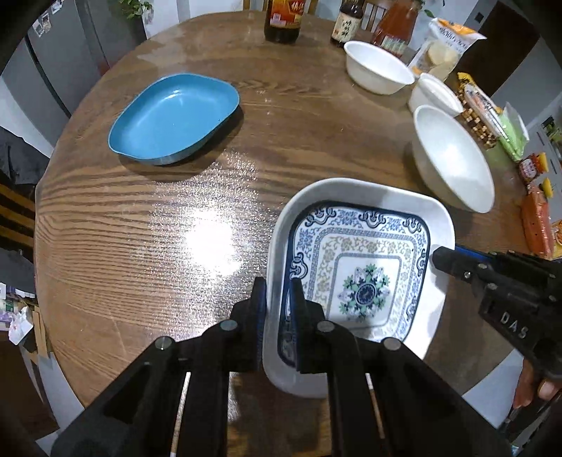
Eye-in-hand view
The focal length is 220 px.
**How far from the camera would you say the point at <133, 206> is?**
About 16.6cm.

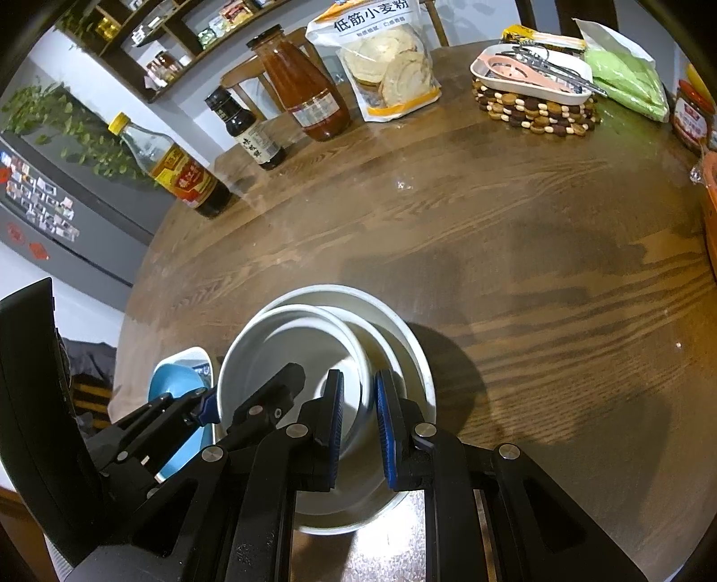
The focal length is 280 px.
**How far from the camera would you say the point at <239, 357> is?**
About 13.7cm.

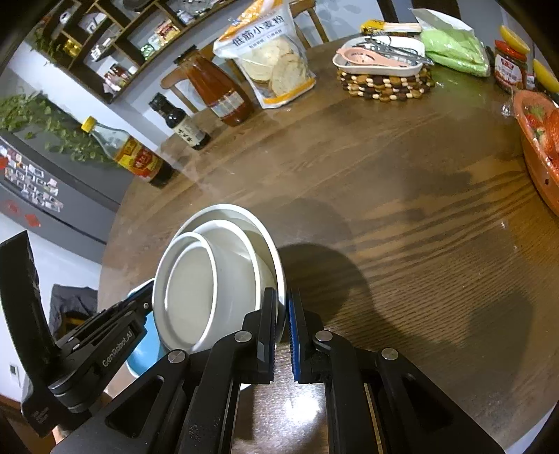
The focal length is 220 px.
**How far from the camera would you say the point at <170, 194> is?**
About 39.7cm.

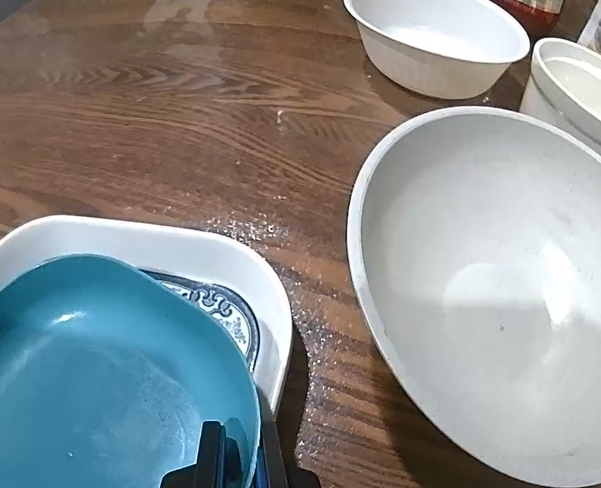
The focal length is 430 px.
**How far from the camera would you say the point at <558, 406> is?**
About 13.8cm.

